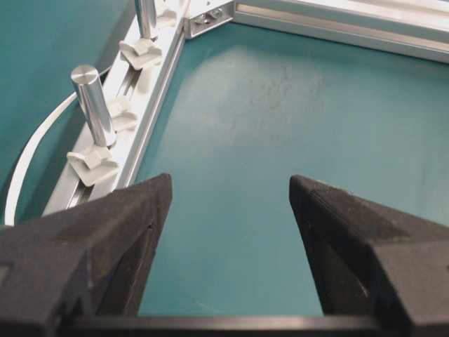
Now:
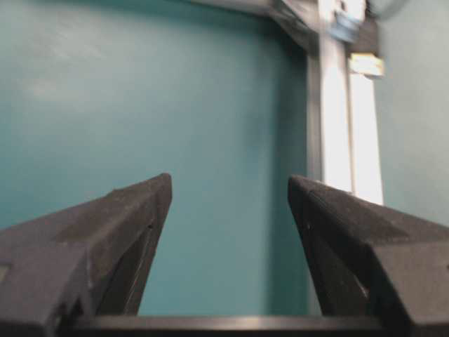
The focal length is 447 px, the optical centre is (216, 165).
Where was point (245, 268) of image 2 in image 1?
out of view
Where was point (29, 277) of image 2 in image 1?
on the gripper
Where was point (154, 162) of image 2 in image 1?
hidden
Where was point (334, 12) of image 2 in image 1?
out of view
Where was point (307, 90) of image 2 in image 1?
out of view
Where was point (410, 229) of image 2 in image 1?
on the gripper
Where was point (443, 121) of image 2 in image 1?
out of view
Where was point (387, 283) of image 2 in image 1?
on the gripper
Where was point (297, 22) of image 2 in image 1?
out of view
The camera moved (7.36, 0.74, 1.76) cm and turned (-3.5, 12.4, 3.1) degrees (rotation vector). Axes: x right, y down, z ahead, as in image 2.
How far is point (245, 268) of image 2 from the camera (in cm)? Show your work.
Match in image 1: out of view, so can't triangulate
Depth by eye ~ 24.2 cm
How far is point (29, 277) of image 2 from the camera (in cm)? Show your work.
Match in image 1: it moves with the camera, so can't triangulate
Depth by eye ~ 9.0 cm
